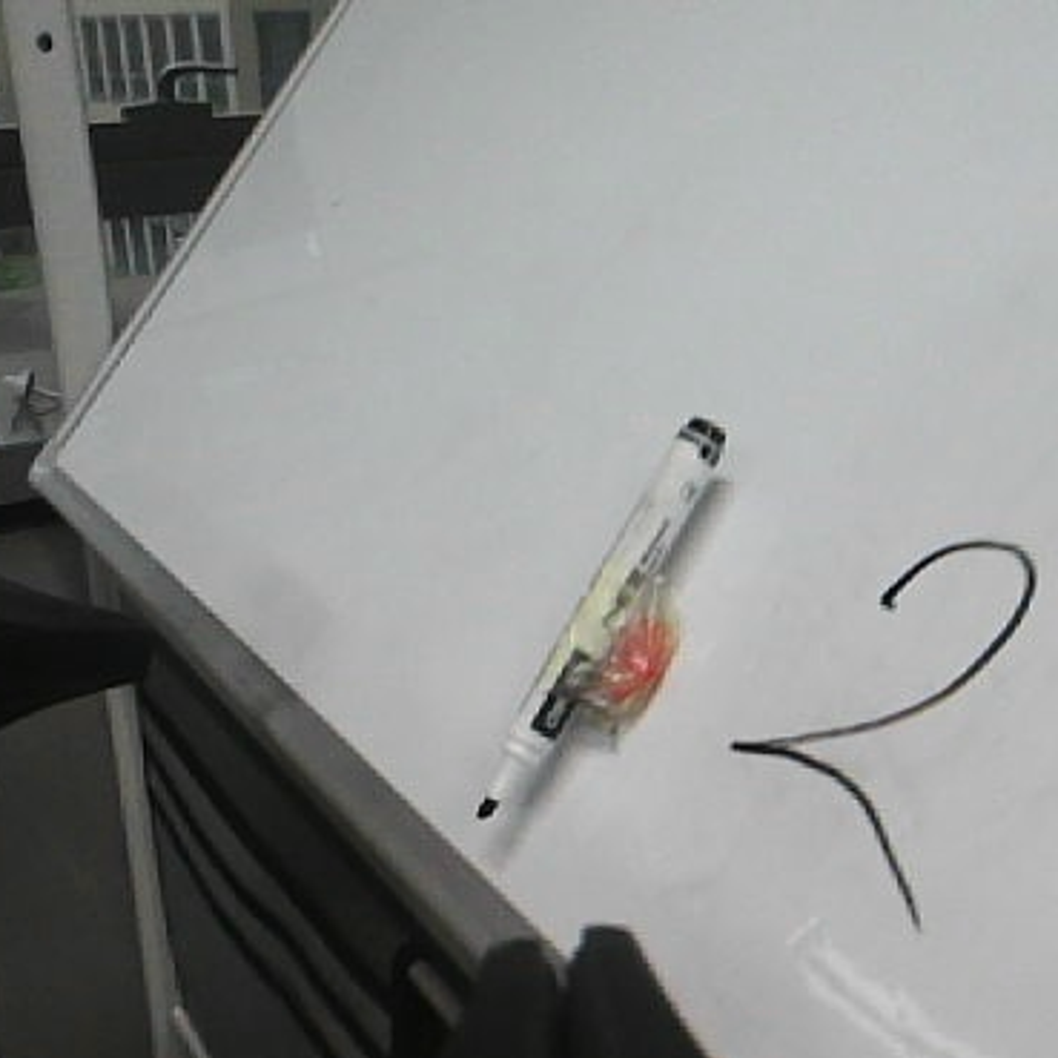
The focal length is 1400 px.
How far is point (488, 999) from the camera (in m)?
0.099
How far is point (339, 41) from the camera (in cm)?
83.5
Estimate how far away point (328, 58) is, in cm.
83.9
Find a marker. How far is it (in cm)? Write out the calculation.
Pixel: (692, 457)
Opposite edges: (480, 818), (715, 424)
Size in pixels = sqrt((715 - 480)^2 + (818 - 424)^2) = 459 px
Physical size ≈ 14.4 cm
Depth = focal length * physical size / size in pixels = 1400 * 14.4 / 459 = 43.9 cm
